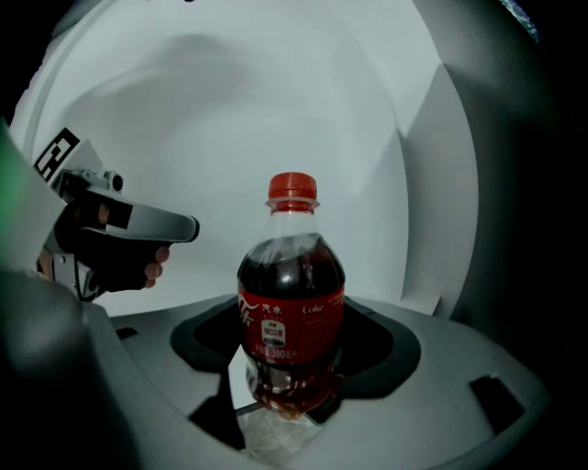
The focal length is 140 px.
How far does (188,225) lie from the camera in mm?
108

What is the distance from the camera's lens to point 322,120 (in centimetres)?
32.6

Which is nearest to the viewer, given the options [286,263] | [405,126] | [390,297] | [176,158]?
[286,263]

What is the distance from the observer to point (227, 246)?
269mm

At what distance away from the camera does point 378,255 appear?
1.229 ft

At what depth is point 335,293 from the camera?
0.066 meters

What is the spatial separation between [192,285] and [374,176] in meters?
0.515

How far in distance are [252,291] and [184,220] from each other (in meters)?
0.096

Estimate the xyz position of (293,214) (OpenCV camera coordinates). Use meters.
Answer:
(0.000, -0.009, 0.074)

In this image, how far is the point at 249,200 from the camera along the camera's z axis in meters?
0.277

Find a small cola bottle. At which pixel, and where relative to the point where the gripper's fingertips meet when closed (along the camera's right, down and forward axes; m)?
[291,303], offset (0.006, -0.021, -0.049)

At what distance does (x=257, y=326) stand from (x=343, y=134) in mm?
478

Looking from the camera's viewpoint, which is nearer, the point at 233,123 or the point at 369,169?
the point at 233,123

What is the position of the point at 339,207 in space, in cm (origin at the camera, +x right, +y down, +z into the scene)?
(12.9, -6.7, 37.8)

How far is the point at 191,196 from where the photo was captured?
231 mm

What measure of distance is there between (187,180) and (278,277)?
11.21 inches

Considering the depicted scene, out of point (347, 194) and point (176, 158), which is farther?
point (347, 194)

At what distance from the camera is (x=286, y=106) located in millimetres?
279
